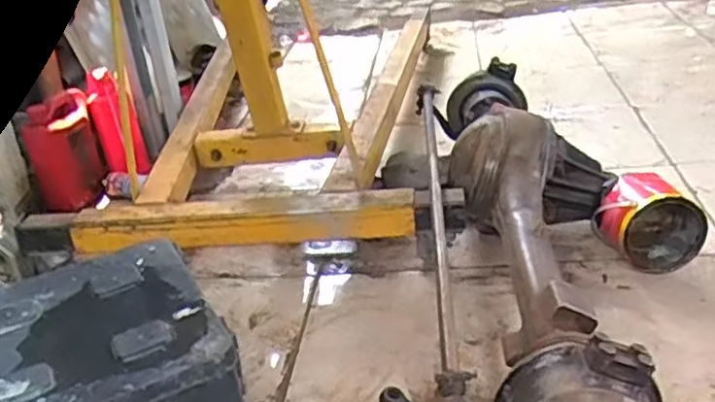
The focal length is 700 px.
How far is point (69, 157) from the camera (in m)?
1.768
